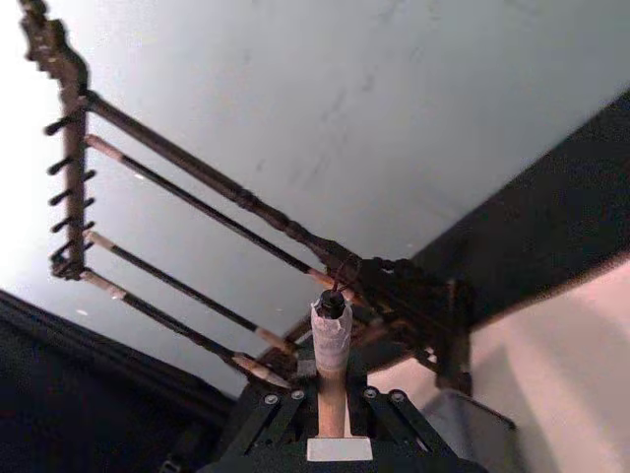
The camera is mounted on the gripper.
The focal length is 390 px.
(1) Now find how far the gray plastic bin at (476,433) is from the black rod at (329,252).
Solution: 14.0 cm
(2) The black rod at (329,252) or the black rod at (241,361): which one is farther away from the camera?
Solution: I'd go with the black rod at (241,361).
